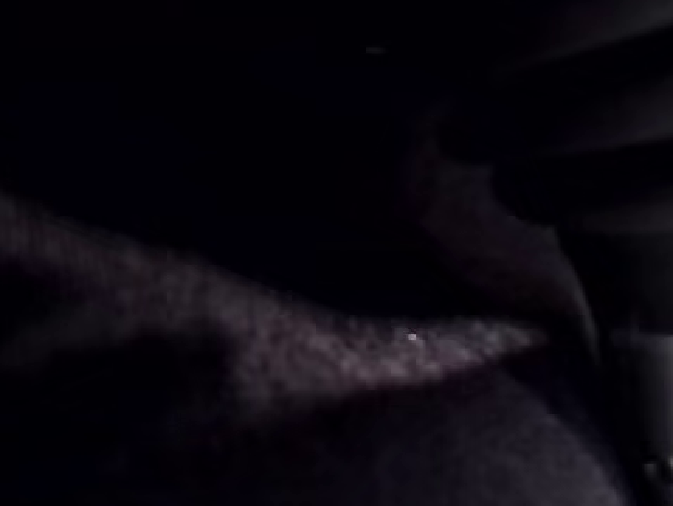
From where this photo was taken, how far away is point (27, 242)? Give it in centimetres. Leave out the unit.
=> 7
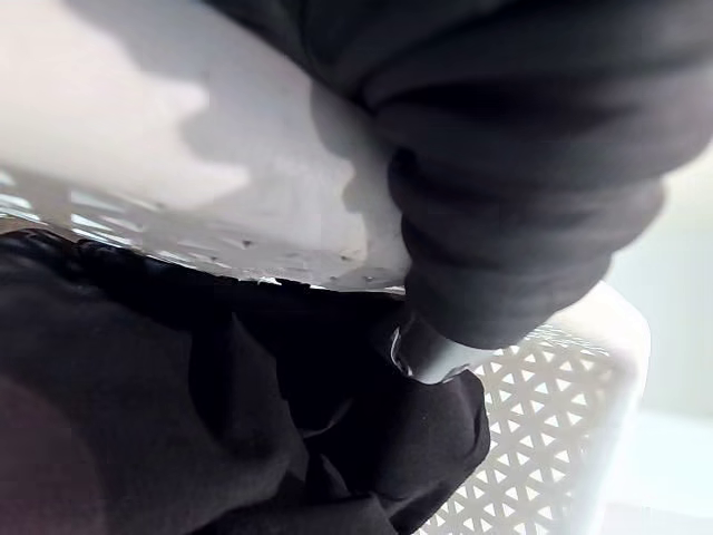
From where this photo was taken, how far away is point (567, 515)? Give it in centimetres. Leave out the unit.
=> 15
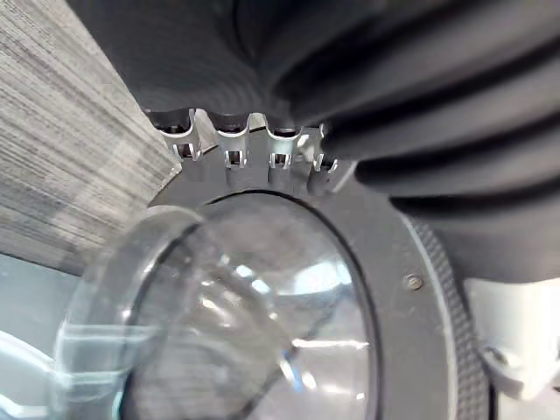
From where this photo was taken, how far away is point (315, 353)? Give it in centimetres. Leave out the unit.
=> 17
